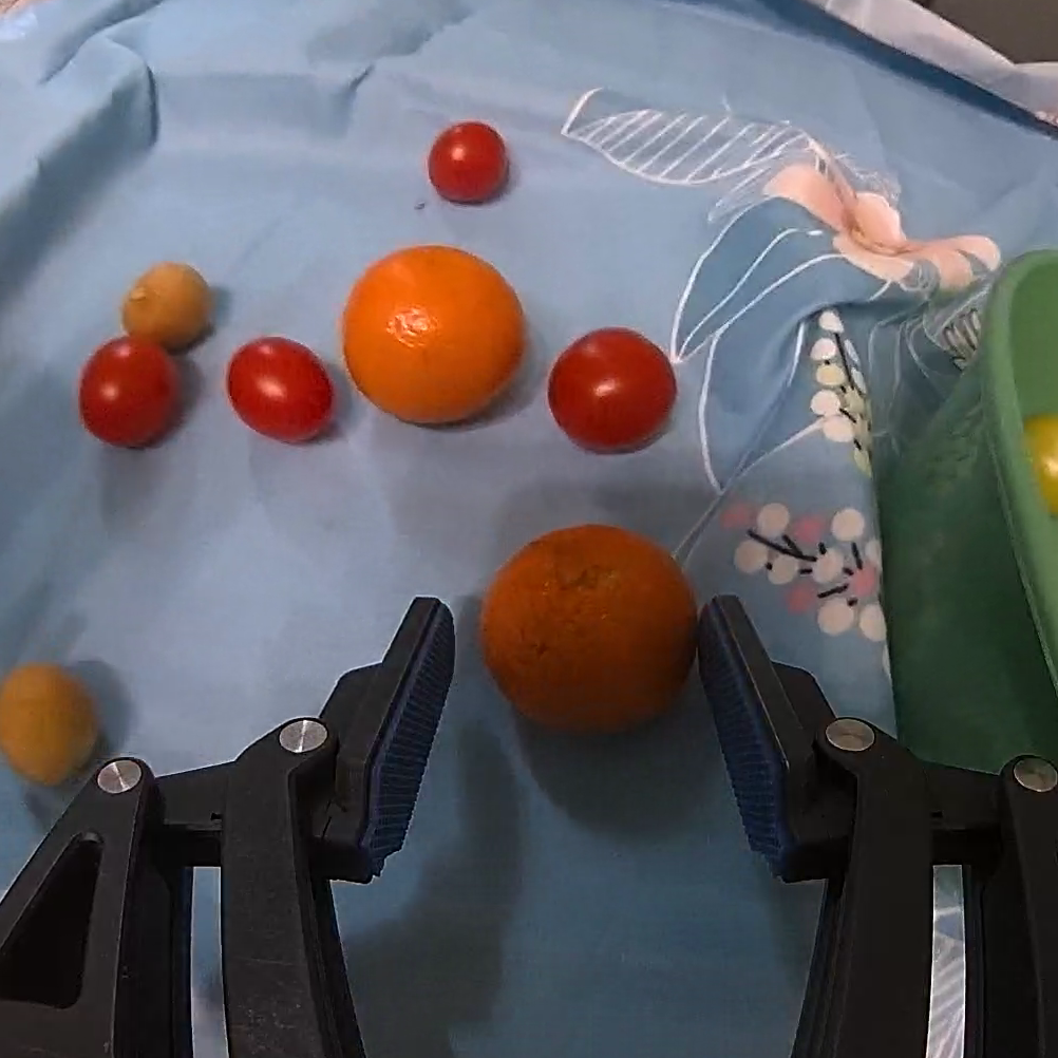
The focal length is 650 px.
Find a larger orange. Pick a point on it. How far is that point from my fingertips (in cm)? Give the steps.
Where the fingertips would meet: pixel (587, 624), depth ≈ 12.9 cm
Larger orange: pixel (433, 333), depth ≈ 14.2 cm
Forward = object depth − fingertip depth = 14.2 − 12.9 = 1.3 cm
Right of the fingertips ≈ -3.4 cm
Down from the fingertips ≈ -6.2 cm
Straight-line distance = √(forward² + right² + down²) = √(1.3² + (-3.4)² + (-6.2)²) = 7.2 cm
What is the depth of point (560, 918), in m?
0.101
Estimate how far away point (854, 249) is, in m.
0.187
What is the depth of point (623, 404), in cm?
15.5
